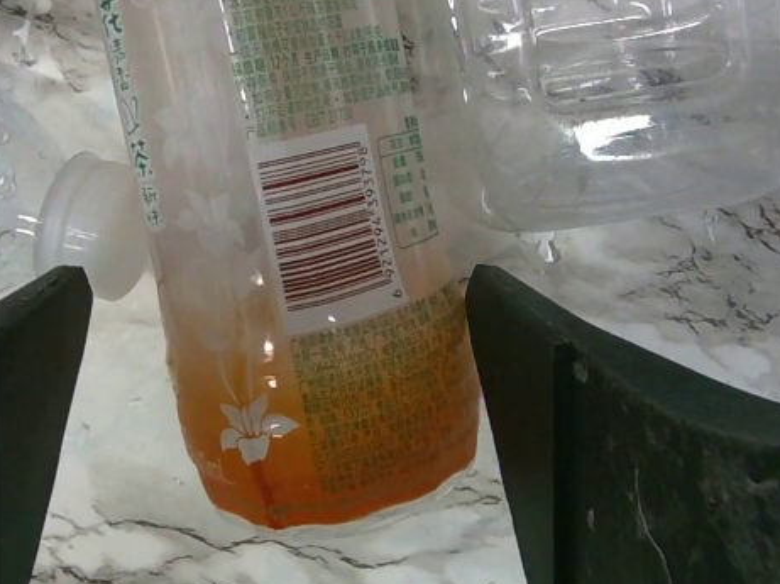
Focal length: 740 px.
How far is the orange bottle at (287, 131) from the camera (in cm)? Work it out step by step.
Real size ≈ 5.0 cm
Endpoints: (132, 163), (413, 106)
Apparent size = √((413 − 132)² + (163 − 106)²) = 287 px
Distance = focal length × real size ÷ apparent size = 740 × 5.0 ÷ 287 = 12.9 cm
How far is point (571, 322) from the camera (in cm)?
11.0
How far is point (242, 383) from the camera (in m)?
0.124
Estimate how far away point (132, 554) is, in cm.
21.2
